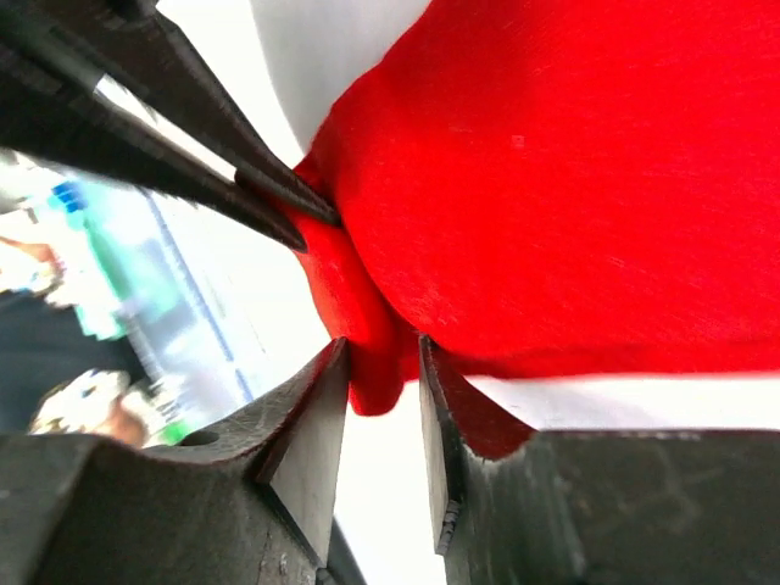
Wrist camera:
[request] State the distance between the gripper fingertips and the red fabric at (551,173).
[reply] Close to 7.7 centimetres.
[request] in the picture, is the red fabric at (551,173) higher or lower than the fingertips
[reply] The red fabric at (551,173) is higher in the picture.
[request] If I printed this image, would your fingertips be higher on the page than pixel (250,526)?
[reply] Yes.
